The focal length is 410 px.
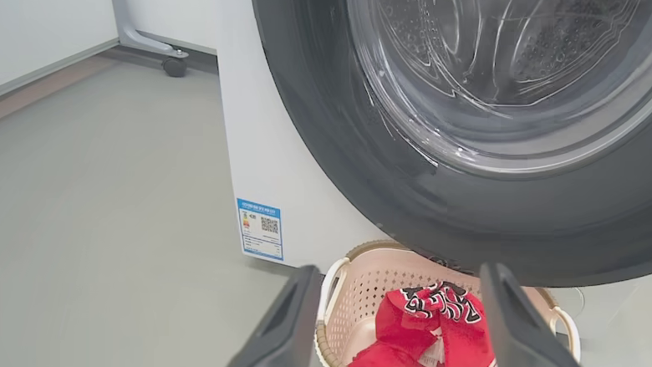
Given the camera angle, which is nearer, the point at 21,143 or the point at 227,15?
the point at 227,15

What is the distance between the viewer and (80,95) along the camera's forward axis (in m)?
1.11

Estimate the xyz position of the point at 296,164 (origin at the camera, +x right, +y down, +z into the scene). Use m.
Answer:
(-0.035, -0.023, 0.544)

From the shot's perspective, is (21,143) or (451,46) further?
(21,143)

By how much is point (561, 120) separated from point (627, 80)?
0.229 ft

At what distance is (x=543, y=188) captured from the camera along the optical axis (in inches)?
15.58

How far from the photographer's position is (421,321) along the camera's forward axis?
0.43m

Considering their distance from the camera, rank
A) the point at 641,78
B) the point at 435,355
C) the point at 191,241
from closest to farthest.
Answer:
the point at 641,78, the point at 435,355, the point at 191,241

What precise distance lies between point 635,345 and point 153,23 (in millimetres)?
1396

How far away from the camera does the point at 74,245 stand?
71.0cm

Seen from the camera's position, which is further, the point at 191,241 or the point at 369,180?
the point at 191,241

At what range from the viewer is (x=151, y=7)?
4.107 ft

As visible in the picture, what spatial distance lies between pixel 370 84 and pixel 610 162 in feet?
0.84

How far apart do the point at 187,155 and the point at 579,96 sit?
0.77m

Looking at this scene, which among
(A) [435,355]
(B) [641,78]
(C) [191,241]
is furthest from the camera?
(C) [191,241]

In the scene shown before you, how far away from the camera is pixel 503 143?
0.43 m

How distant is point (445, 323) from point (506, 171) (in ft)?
0.57

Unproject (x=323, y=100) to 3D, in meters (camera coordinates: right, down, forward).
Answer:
(0.000, -0.087, 0.454)

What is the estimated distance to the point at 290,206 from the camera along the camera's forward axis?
590 mm

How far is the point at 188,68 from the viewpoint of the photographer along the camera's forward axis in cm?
129.9

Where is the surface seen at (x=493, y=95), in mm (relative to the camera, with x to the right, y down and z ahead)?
(185, -96, 438)

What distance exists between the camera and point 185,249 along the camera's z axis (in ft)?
2.33

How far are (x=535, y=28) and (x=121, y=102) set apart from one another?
3.262 feet
